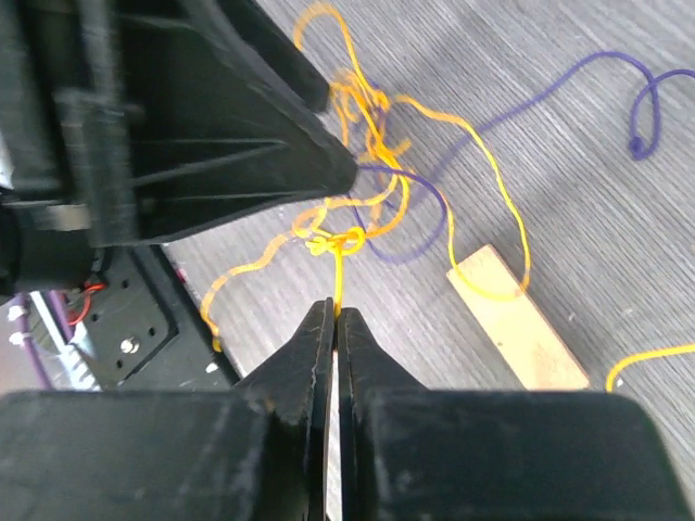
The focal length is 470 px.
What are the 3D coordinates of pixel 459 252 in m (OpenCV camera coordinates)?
(0.057, -0.004, 0.237)

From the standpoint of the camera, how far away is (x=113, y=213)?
0.401 ft

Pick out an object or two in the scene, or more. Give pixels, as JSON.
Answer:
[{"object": "yellow knot", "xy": [342, 242]}]

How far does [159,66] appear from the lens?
113 millimetres

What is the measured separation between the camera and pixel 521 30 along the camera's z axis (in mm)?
223

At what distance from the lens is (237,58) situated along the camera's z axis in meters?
0.11

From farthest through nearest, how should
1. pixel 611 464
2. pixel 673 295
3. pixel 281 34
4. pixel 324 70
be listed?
pixel 324 70 > pixel 673 295 > pixel 281 34 > pixel 611 464

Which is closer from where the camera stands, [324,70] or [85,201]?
[85,201]

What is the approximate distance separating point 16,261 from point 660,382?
34.2cm

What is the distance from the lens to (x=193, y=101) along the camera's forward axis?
0.12 meters

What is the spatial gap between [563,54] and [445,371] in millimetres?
162

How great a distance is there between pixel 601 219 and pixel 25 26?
216mm

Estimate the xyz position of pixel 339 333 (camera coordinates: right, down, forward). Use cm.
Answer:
(-0.2, 1.8, 11.7)

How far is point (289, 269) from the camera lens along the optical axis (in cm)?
27.8

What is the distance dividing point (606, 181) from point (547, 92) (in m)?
0.05

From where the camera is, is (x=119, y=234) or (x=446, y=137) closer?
(x=119, y=234)

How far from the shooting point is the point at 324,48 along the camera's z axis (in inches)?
10.50

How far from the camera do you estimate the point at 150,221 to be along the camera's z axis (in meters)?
0.14
